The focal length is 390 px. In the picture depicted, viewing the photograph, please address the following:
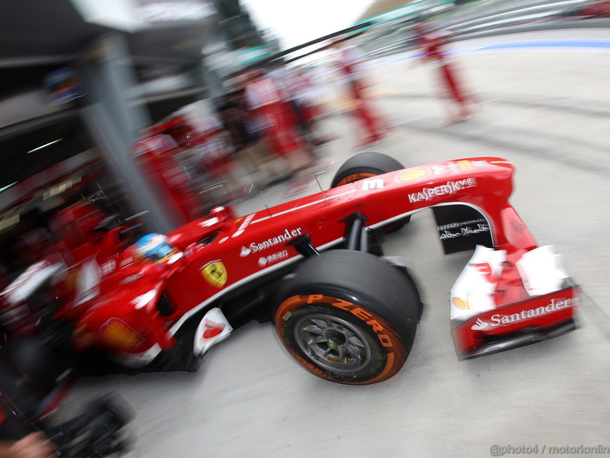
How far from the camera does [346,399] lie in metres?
2.14

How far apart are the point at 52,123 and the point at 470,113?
218 inches

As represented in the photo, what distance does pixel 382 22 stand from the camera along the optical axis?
804 centimetres

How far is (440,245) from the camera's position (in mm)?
2718

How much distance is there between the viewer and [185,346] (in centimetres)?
260

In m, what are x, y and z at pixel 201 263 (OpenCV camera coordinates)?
(-0.68, 0.23, 2.56)

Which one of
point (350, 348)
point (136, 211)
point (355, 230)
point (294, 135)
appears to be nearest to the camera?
point (350, 348)

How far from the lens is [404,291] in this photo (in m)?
1.97

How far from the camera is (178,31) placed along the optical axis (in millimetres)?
7332

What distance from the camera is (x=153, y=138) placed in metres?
4.39

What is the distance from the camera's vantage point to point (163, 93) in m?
7.89

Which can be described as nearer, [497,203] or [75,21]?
[497,203]

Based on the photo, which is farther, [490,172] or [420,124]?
[420,124]

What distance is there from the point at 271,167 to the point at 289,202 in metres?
3.61

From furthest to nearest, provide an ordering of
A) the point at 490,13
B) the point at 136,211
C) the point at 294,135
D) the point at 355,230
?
the point at 490,13
the point at 294,135
the point at 136,211
the point at 355,230

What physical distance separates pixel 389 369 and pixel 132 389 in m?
1.90

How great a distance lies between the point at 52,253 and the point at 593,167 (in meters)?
5.08

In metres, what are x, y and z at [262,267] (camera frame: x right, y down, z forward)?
(-0.29, 0.26, 2.61)

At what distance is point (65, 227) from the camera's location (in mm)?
4046

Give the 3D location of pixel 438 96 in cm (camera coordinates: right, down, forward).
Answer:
(270, -269, 783)

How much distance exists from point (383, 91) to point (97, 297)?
951cm

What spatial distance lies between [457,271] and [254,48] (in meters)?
15.2

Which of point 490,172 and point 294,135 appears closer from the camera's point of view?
point 490,172
